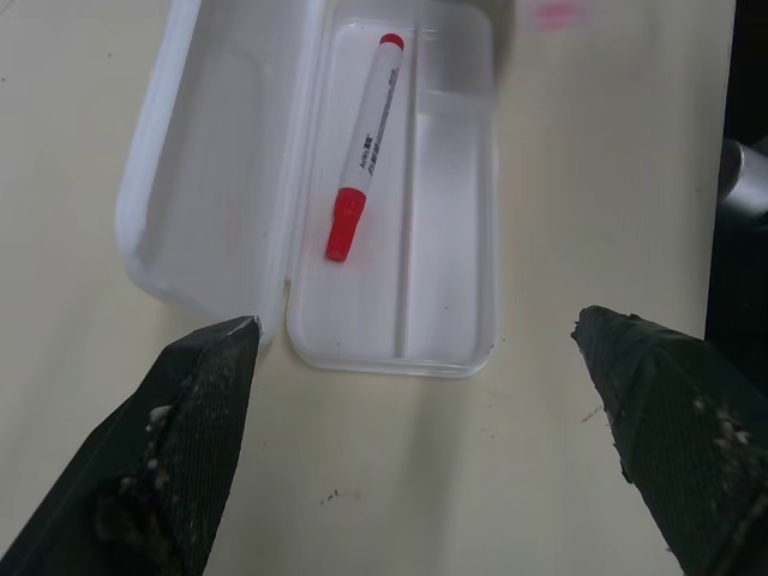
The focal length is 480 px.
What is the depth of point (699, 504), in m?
0.065
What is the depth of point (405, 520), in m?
0.178
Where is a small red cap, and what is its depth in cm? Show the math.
Position in the image: (351, 201)
Edge pixels: (339, 260), (353, 188)
Apparent size = sqrt((353 - 339)^2 + (260 - 188)^2) = 73 px
True size: about 3.3 cm
Depth = focal length * true size / apparent size = 480 * 3.3 / 73 = 21.7 cm
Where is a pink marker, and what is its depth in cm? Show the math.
Position in the image: (364, 153)
Edge pixels: (350, 144), (379, 151)
Apparent size = sqrt((379 - 350)^2 + (151 - 144)^2) = 30 px
True size: about 1.4 cm
Depth = focal length * true size / apparent size = 480 * 1.4 / 30 = 22.4 cm
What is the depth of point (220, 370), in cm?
7.8
